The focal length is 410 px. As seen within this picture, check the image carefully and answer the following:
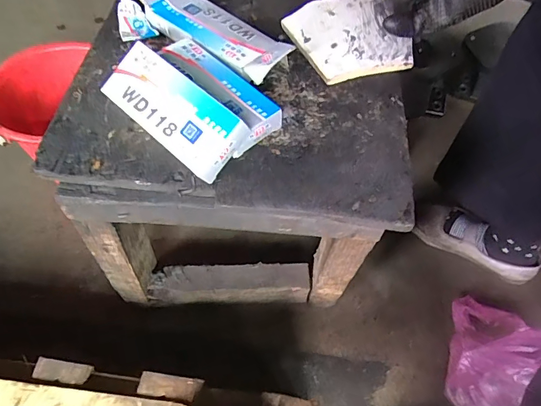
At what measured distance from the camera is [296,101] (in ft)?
1.489

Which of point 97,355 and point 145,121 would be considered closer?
point 145,121

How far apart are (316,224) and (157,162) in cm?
16.3

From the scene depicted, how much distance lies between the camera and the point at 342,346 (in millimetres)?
627

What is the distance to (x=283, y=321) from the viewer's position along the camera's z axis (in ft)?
2.097

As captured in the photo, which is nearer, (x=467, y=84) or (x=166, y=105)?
(x=166, y=105)

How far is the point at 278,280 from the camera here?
0.605m

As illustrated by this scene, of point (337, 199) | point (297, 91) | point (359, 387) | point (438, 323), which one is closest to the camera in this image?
point (337, 199)

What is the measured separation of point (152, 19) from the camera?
515mm

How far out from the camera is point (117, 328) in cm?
63.9

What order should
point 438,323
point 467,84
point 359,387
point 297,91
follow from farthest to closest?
point 467,84 → point 438,323 → point 359,387 → point 297,91

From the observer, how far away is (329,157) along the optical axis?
0.408m

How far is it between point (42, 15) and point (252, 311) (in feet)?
3.421

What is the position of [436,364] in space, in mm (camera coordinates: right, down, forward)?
(265, 259, 627)

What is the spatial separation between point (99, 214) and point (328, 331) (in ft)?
1.322

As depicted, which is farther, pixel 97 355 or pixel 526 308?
pixel 526 308

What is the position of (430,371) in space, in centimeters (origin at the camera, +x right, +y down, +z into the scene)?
(25.3, 26.7, 61.8)

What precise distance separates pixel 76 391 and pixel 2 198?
1.644 feet

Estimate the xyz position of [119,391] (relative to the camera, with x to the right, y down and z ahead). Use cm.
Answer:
(-16.5, 20.6, 43.3)

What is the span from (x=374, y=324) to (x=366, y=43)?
428 millimetres

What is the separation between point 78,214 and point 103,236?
0.049 metres

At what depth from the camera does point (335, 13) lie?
539 mm

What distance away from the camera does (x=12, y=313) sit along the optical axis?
0.653 metres
